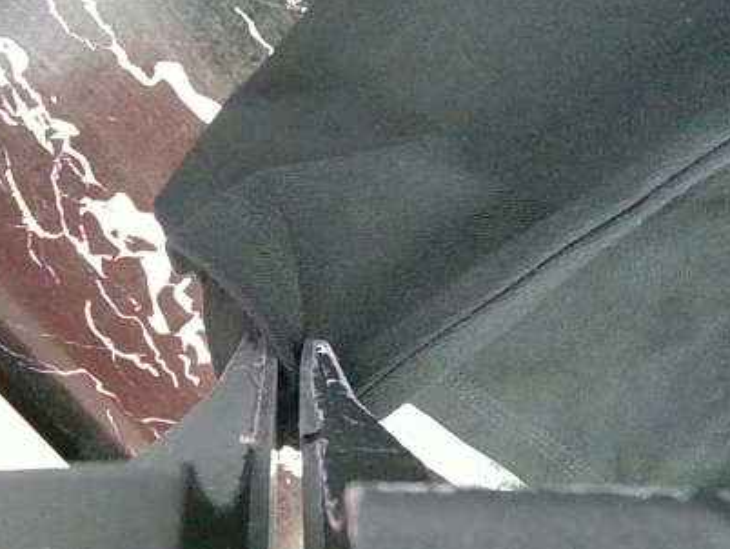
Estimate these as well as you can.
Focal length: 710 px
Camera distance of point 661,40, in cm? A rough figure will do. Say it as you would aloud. Eighteen centimetres
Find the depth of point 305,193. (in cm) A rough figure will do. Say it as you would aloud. Twenty centimetres
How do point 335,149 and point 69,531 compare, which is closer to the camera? Point 69,531
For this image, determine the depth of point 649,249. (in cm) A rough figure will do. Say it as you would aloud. Twenty centimetres
